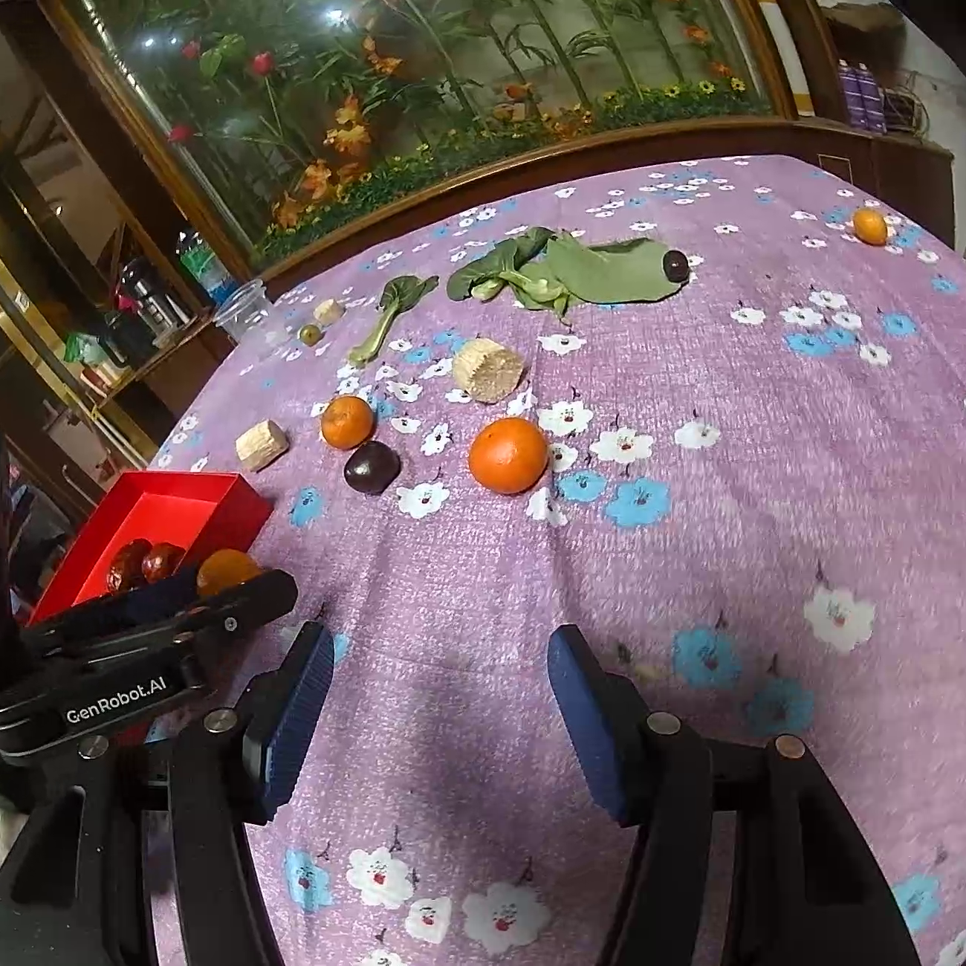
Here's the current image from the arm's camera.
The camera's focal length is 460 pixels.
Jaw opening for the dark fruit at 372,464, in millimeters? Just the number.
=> 28
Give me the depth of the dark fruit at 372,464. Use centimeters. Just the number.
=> 22.6
